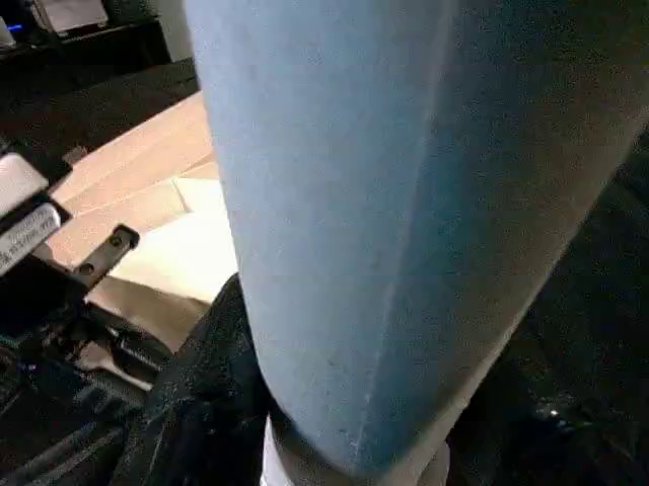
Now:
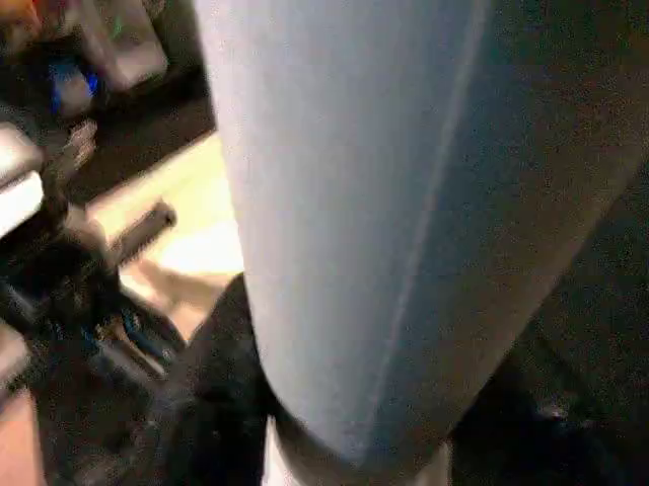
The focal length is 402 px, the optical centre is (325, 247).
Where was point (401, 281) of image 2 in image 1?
moved
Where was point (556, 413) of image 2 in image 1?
on the gripper
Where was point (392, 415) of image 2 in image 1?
on the gripper
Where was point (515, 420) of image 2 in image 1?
on the gripper
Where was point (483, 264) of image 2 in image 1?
on the gripper
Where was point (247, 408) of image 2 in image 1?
on the gripper
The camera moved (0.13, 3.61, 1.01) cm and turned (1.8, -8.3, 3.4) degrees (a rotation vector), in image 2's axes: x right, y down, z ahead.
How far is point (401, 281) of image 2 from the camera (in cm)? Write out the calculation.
Match in image 1: it moved, so can't triangulate
Depth by eye ≈ 4.9 cm
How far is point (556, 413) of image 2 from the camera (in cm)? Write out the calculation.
Match in image 1: it moves with the camera, so can't triangulate
Depth by eye ≈ 6.9 cm
